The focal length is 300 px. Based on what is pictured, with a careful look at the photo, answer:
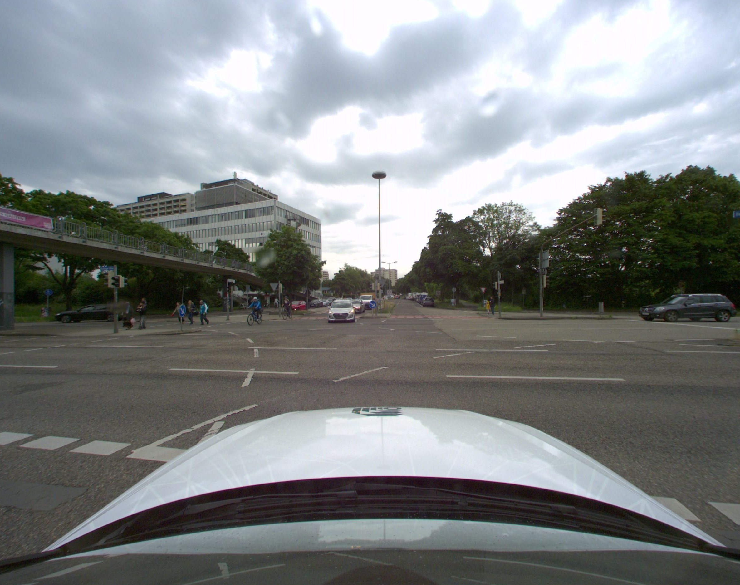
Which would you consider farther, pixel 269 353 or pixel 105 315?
pixel 105 315

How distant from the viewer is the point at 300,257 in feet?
97.5

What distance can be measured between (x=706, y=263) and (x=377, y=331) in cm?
3352

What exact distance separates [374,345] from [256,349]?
3463 mm

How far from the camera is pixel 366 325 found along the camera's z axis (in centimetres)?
1682

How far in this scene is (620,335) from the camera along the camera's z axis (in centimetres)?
1075

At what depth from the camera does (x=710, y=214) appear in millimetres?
26044

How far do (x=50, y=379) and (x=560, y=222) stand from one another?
1750 inches

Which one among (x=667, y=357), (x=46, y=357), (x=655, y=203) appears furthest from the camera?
(x=655, y=203)

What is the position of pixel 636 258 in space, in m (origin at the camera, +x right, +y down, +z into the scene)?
(25.92, -3.26, 29.23)

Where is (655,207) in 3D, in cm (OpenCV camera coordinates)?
(2692, -791, 2834)

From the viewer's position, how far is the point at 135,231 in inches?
1376

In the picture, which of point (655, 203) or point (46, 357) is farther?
point (655, 203)

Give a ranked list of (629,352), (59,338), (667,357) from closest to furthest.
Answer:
(667,357) → (629,352) → (59,338)

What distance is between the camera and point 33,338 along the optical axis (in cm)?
1306

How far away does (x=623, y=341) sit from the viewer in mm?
9053

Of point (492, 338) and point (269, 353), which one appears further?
point (492, 338)

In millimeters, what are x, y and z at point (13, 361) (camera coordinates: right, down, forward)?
(-8595, 1645, 7365)

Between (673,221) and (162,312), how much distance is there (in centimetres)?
5852

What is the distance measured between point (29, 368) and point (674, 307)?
91.3ft

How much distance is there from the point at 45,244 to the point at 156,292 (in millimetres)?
23889

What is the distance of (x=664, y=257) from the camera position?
87.9ft

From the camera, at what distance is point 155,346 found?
981 centimetres
